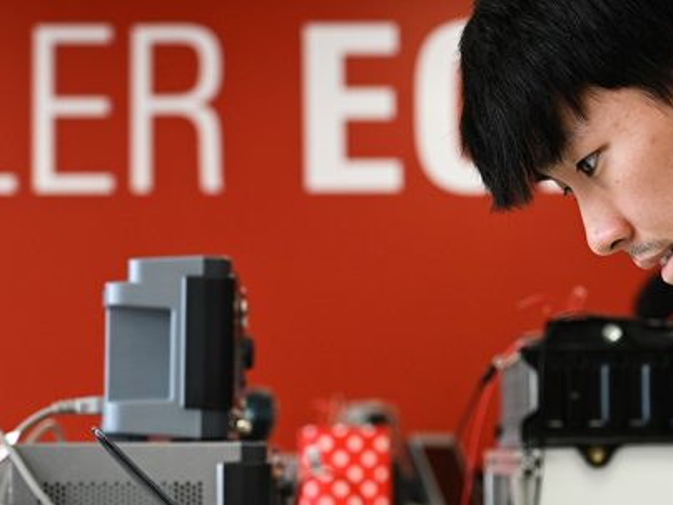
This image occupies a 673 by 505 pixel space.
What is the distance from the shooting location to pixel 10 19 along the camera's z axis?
4.82 m

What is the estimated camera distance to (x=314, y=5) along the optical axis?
4747mm

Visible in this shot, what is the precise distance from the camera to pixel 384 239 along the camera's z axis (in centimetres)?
469

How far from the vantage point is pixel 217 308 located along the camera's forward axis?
1.57 meters

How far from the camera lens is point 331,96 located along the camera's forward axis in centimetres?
472

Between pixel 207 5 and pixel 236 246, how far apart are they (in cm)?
73

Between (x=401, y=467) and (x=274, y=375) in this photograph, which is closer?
(x=401, y=467)

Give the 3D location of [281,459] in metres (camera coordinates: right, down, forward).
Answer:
(-0.06, 0.23, 1.73)

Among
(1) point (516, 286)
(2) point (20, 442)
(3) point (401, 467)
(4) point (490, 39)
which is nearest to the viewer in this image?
(4) point (490, 39)

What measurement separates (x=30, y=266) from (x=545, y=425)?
121 inches

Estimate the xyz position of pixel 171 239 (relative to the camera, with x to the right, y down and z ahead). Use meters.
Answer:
(-0.49, -0.04, 4.73)

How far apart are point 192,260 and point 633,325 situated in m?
0.61

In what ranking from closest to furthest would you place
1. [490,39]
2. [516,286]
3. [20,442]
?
[490,39]
[20,442]
[516,286]

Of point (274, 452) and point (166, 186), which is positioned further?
point (166, 186)

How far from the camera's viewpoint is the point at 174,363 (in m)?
1.54

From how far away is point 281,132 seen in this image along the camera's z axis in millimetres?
4714

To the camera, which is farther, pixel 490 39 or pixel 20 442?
pixel 20 442

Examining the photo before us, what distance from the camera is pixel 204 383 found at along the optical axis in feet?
5.02

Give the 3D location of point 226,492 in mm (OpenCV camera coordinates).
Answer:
(-100, 220, 1443)

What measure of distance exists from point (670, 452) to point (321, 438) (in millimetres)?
914

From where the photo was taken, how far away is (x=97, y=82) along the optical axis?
4780 millimetres

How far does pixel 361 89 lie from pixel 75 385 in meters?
1.22

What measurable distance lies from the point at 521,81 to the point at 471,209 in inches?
140
